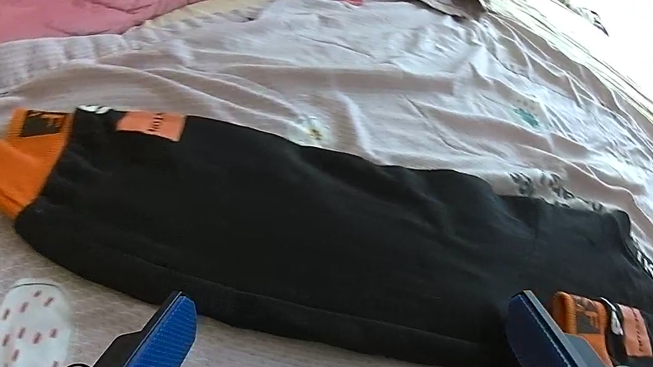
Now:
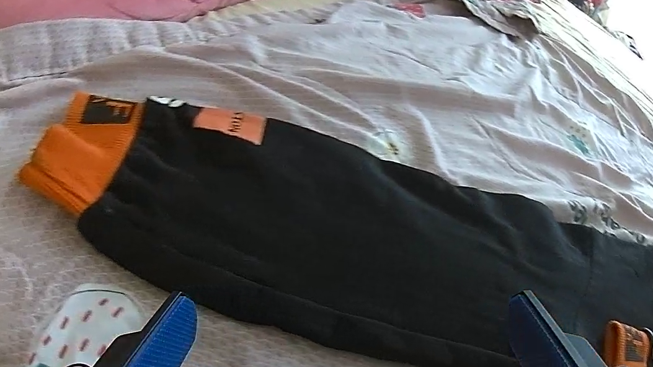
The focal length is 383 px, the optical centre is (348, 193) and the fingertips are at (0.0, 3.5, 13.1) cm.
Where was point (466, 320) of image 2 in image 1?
[381, 296]
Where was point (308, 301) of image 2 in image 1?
[214, 283]
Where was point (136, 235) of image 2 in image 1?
[63, 231]
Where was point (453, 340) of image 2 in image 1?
[367, 318]
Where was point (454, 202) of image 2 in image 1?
[375, 181]
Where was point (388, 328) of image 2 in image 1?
[297, 307]
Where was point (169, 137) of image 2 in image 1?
[96, 142]
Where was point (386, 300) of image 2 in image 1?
[293, 280]
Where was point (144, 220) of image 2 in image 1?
[72, 218]
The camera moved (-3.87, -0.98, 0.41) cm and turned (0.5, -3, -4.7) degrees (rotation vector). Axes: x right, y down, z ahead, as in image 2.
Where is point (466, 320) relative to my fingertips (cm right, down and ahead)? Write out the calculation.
Same point in image 1: (381, 296)
Lens distortion: too large to triangulate
Estimated depth ≈ 18.4 cm
Right of the camera ≈ 6.1 cm
Down from the camera ≈ 6.6 cm
Offset = (right, down, depth) − fingertips = (6.1, 6.6, 18.4) − (0.0, 3.5, 13.1) = (6.1, 3.1, 5.3) cm
Would closing now pinch that exact spot? no
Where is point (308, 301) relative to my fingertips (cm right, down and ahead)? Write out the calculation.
Same point in image 1: (214, 283)
Lens distortion: too large to triangulate
Estimated depth ≈ 16.5 cm
Right of the camera ≈ -1.8 cm
Down from the camera ≈ 4.8 cm
Offset = (right, down, depth) − fingertips = (-1.8, 4.8, 16.5) − (0.0, 3.5, 13.1) = (-1.8, 1.3, 3.4) cm
Would closing now pinch that exact spot? no
